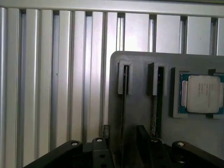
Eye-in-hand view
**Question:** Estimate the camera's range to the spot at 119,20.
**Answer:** About 18.3 cm.

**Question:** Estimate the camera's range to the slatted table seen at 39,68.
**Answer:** About 18.0 cm.

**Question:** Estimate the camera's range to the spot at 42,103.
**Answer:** About 17.9 cm.

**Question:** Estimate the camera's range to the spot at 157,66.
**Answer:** About 15.1 cm.

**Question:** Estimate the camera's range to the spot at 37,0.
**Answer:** About 17.7 cm.

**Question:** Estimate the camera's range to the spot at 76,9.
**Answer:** About 17.9 cm.

